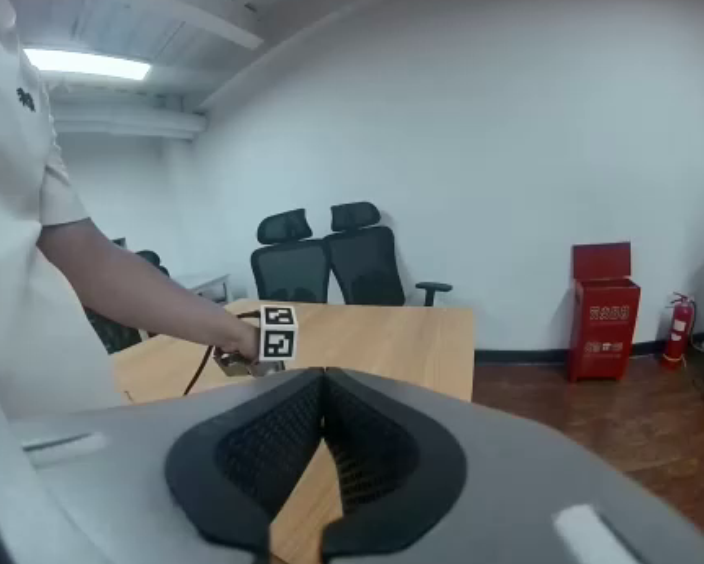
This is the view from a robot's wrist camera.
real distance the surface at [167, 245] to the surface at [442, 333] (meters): 2.18
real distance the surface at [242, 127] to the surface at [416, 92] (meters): 1.21
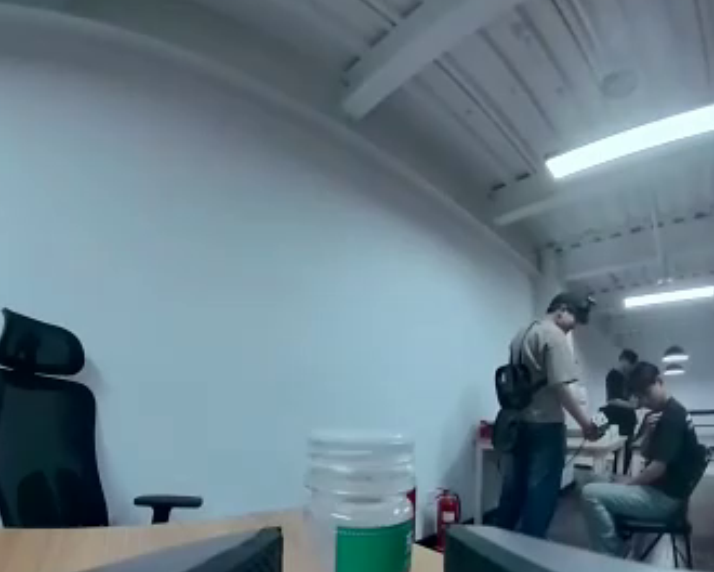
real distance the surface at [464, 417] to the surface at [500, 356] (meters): 0.68
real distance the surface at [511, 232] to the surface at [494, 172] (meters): 0.63
